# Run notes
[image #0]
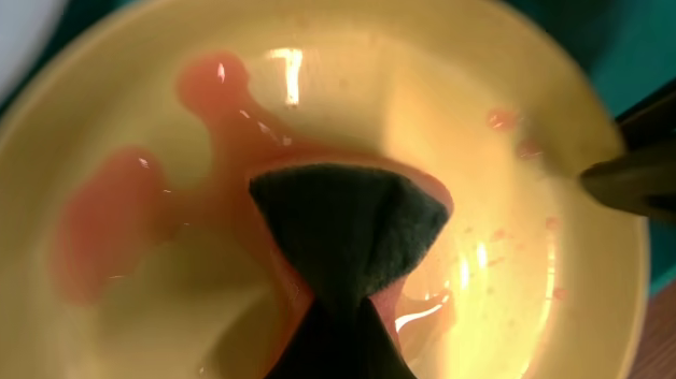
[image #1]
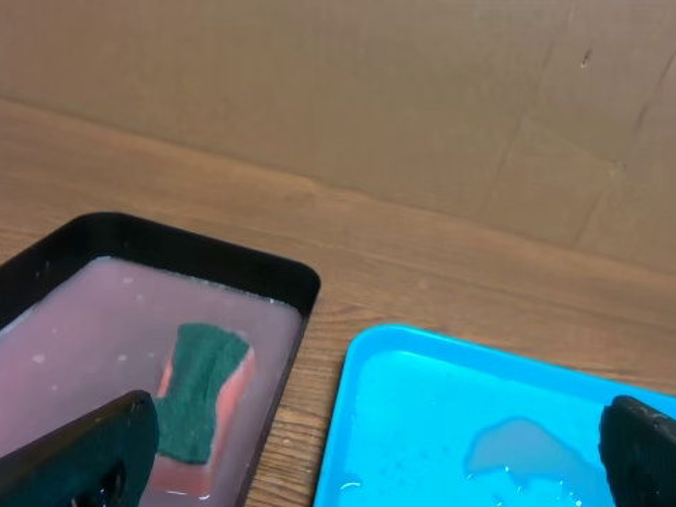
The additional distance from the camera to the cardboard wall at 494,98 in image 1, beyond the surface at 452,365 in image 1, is 17.5cm.
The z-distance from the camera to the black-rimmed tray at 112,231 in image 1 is 36.6cm.
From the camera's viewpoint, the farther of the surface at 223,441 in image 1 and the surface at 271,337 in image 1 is the surface at 271,337 in image 1.
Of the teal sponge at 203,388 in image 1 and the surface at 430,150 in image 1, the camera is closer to the teal sponge at 203,388 in image 1.
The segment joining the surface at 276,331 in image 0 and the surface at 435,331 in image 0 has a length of 5.6cm.
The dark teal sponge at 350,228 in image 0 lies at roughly 9.8cm from the camera.
